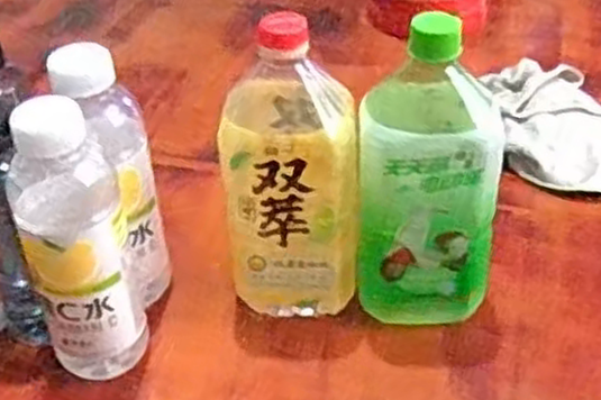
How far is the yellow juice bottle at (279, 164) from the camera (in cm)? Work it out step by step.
Endpoints: (288, 10), (286, 316)
Physical size ~ 20.9 cm
Size in pixels = sqrt((288 - 286)**2 + (316 - 10)**2) = 306 px
Focal length ~ 850 px
Depth = focal length * physical size / size in pixels = 850 * 20.9 / 306 = 58.1 cm
